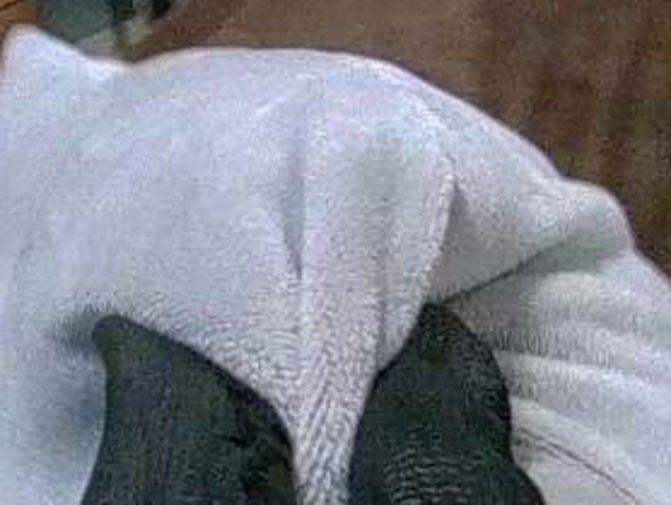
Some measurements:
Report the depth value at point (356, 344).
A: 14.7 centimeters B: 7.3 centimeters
B
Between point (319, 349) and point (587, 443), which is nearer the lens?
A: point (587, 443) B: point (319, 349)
B
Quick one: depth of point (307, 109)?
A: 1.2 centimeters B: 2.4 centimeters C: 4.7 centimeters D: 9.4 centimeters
D
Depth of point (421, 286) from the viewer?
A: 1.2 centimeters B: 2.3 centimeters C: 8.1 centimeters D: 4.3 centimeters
C
